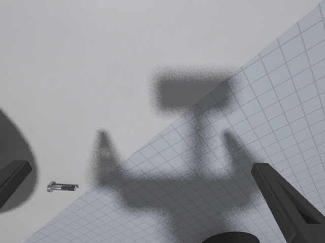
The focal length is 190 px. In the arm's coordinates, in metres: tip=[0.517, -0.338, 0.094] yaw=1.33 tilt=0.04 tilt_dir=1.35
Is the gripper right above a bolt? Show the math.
Bolt: at (59, 187)
Going straight down, the gripper lands at: (147, 95)
Error right in the picture ~ -0.092 m
Error up in the picture ~ -0.096 m
Picture right, in the arm's axes = (cos(yaw), sin(yaw)) = (cos(1.33), sin(1.33)) = (0.238, 0.971)
Picture up, in the arm's axes = (-sin(yaw), cos(yaw)) = (-0.971, 0.238)
Move = error right * picture right + error up * picture up = -0.092 * (0.238, 0.971) + (-0.096) * (-0.971, 0.238) = (0.071, -0.112) m
Goal = tip + move = (0.517, -0.338) + (0.071, -0.112) = (0.588, -0.450) m
Length of the move = sqrt(0.071**2 + (-0.112)**2) = 0.133 m
Lined up (within 0.02 m)? 0.133 >= 0.02, so no
